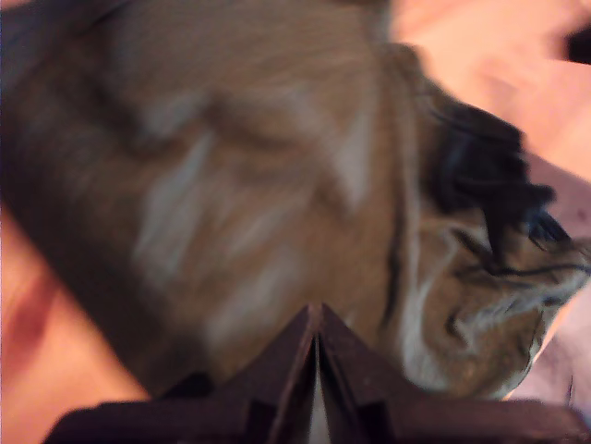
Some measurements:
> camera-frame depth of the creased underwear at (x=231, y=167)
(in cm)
24.9 centimeters.
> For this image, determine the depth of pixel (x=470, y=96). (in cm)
33.4 centimeters.
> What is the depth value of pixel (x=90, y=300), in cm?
20.5 centimeters.
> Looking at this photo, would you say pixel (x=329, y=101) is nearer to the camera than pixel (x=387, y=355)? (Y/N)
N.
